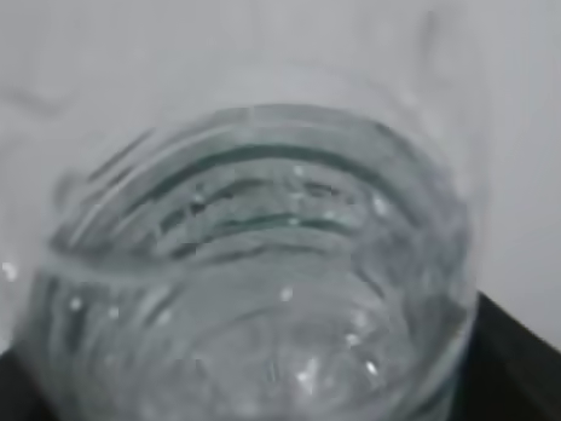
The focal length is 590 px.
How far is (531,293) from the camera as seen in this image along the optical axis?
0.513 feet

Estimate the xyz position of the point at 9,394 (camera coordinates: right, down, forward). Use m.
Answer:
(-0.036, 0.024, 0.081)

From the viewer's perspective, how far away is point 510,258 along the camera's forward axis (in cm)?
16.3

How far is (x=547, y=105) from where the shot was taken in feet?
0.633

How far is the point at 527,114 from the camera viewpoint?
0.631 feet

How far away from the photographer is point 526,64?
0.674ft

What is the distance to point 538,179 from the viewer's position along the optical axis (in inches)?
6.95

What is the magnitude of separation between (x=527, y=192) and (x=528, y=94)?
0.042m

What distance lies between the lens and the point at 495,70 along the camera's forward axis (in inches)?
8.15

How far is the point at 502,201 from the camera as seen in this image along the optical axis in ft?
0.572

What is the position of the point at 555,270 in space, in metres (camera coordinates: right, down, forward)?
(0.072, 0.015, 0.159)

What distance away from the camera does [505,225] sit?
16.9cm

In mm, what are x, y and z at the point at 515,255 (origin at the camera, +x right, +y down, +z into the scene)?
(64, 12, 163)
